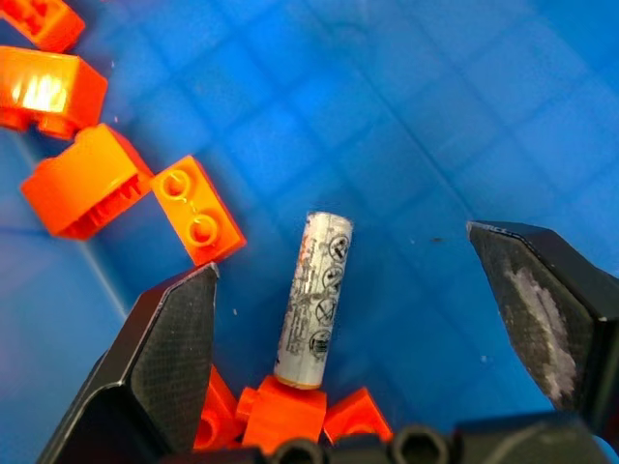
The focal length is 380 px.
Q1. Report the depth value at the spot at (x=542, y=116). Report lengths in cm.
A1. That's 13.2 cm.

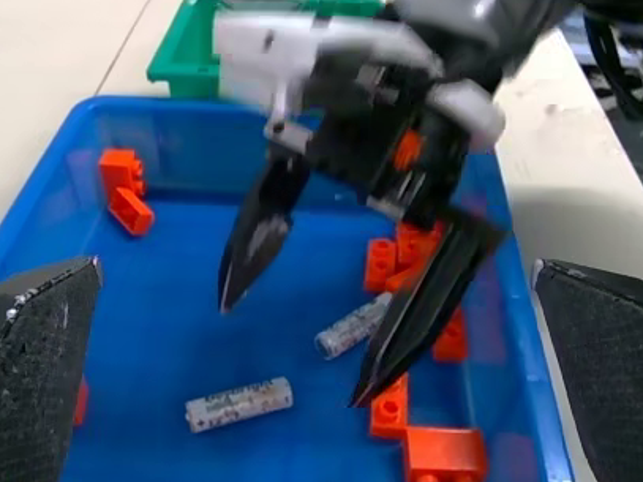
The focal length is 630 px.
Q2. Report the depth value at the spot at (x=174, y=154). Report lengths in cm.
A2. That's 37.6 cm.

